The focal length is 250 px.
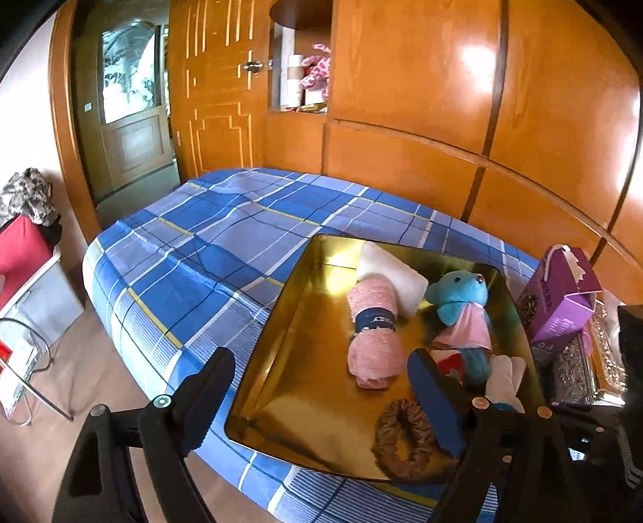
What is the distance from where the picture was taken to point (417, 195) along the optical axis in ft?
1.845

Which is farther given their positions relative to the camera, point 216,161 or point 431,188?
point 216,161

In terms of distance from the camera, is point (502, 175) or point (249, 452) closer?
point (249, 452)

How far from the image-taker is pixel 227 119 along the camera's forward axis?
3.829 feet

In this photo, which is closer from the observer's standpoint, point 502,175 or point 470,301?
point 470,301

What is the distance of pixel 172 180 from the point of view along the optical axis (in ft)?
8.071

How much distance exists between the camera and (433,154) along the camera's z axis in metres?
0.489

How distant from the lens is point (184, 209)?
0.502 m

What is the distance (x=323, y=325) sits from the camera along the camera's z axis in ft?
0.928

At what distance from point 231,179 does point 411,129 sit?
471 millimetres

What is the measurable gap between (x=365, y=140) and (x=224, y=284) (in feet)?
1.538

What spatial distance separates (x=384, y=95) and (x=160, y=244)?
56.2 centimetres

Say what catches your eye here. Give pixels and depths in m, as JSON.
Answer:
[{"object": "blue plaid bed cover", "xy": [209, 241], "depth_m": 0.400}]

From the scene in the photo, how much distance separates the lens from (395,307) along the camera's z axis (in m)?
0.259

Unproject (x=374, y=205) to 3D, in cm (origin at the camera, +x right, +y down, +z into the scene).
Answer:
(11.4, -12.3, 52.6)

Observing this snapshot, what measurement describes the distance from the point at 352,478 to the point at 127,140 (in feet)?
11.729

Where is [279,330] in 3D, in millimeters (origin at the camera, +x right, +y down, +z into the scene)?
(-45, 72, 253)

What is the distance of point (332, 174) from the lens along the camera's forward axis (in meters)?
0.659
